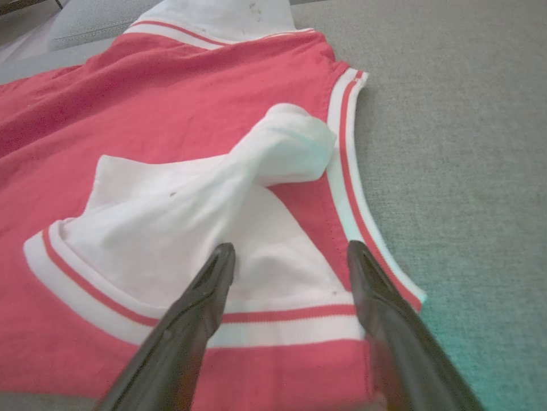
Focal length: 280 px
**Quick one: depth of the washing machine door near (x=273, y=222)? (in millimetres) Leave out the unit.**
not in the image

